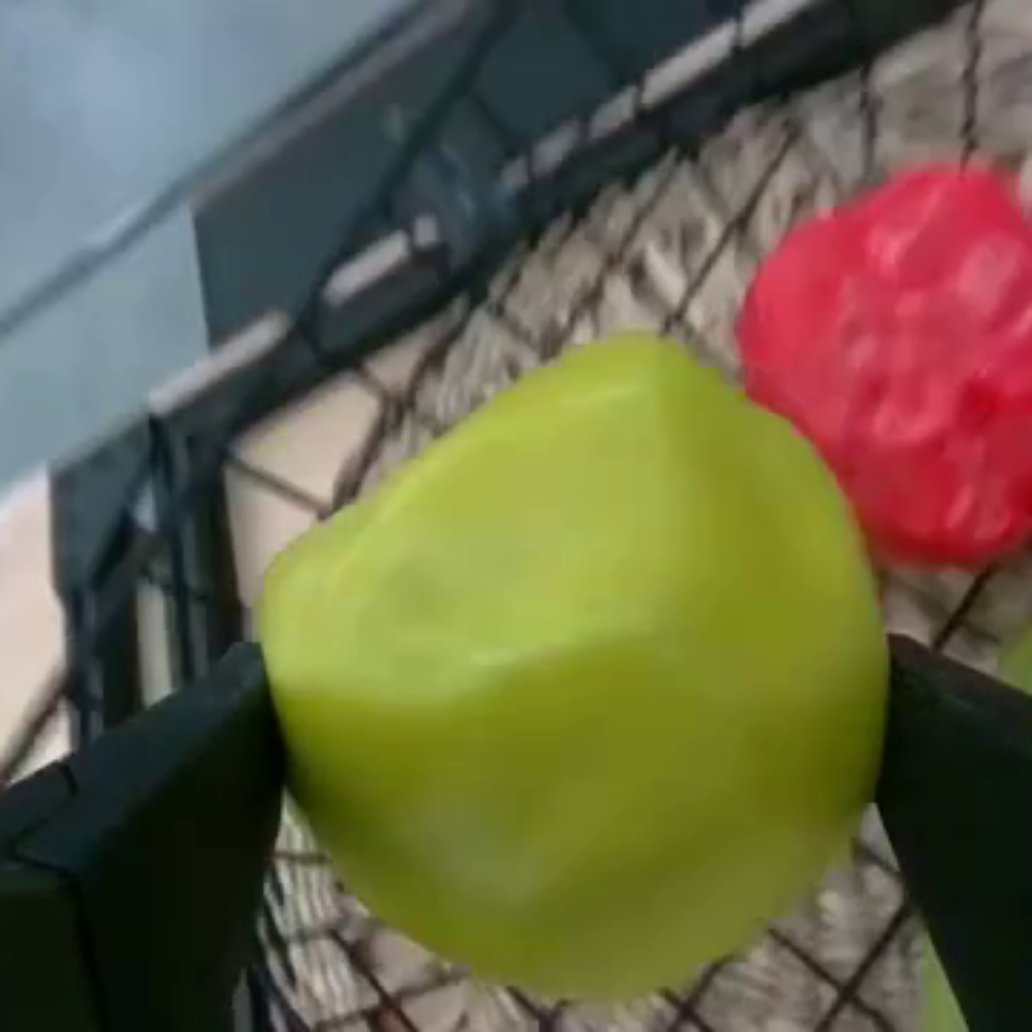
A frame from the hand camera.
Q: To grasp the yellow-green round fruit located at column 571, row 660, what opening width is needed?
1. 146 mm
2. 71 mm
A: 2. 71 mm
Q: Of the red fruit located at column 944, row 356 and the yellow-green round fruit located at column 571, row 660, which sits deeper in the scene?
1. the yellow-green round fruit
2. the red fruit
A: 2. the red fruit
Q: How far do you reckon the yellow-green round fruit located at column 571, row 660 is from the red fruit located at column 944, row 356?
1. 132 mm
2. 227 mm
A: 1. 132 mm
